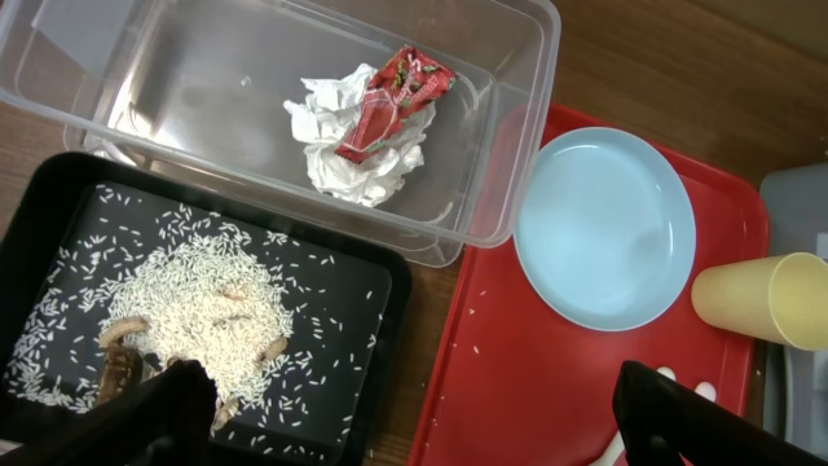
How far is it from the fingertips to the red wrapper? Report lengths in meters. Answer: 0.307
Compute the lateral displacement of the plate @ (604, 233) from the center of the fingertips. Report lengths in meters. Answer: 0.180 right
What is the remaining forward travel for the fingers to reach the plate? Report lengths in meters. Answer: 0.284
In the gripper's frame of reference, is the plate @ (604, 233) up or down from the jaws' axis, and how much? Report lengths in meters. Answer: 0.101 down
